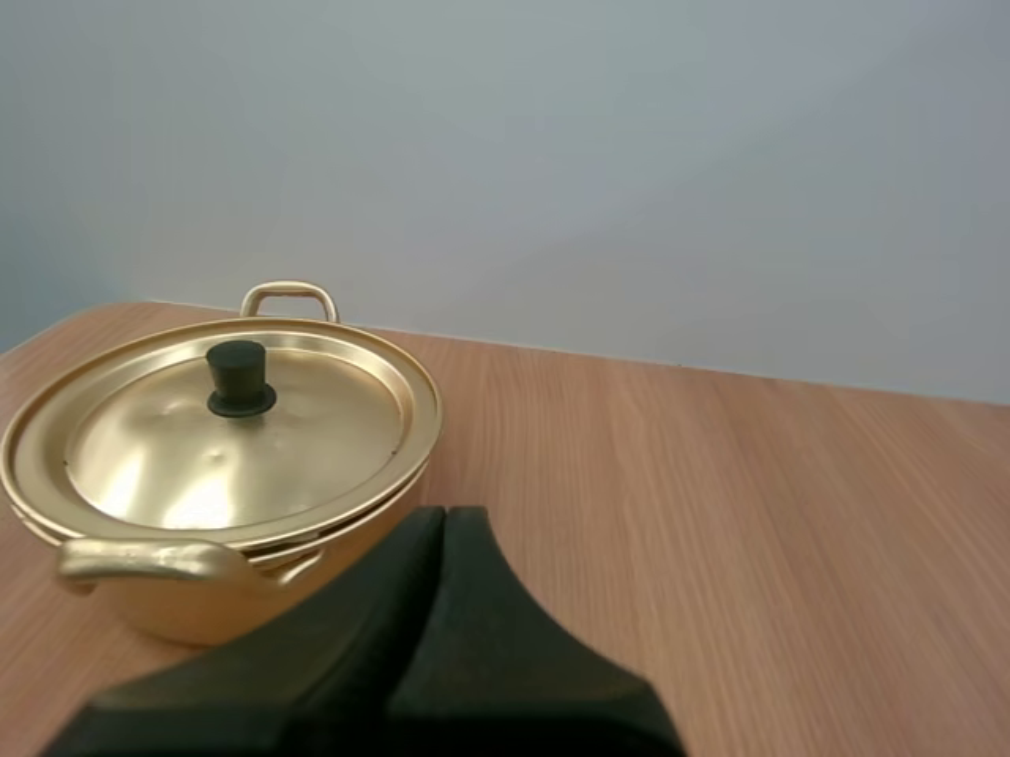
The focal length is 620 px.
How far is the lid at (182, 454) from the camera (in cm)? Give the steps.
Actual size ≈ 16.1 cm
Endpoints: (28, 521), (411, 356)
Size in pixels = √((411 - 28)² + (521 - 356)²) = 417 px
Distance = focal length · actual size / size in pixels = 620 · 16.1 / 417 = 23.9 cm
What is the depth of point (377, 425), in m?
0.261
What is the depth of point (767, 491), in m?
0.366
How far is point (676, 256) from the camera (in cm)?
46.1
